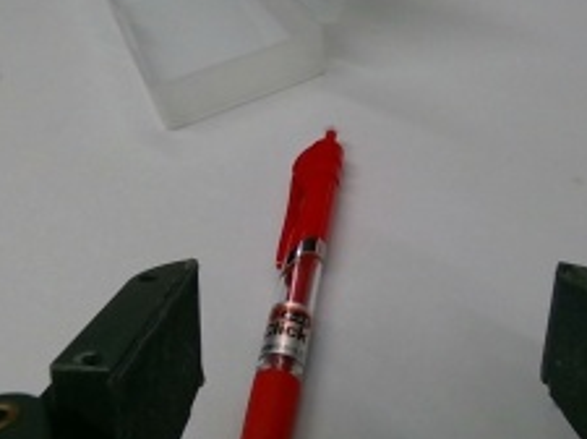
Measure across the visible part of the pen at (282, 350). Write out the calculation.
True span ≈ 1.1 cm
Endpoints: (262, 347), (306, 355)
Apparent span = √((306 - 262)² + (355 - 347)²) = 45 px
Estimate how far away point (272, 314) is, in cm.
15.1
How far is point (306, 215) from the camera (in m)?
0.171
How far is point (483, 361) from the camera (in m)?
0.142
